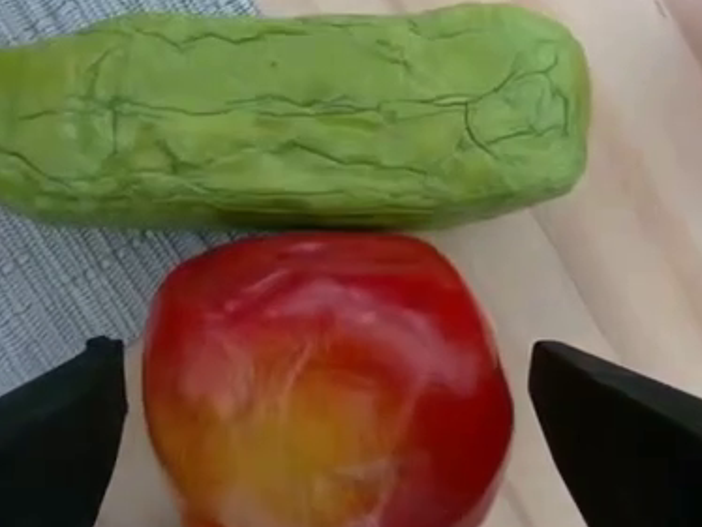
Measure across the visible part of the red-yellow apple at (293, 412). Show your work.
Actual size ≈ 5.7 cm
Edge pixels: (145, 412), (511, 412)
Apparent size = 511 - 145 = 366 px
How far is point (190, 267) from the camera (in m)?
0.104
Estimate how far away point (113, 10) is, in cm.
13.9
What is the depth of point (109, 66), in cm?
10.4
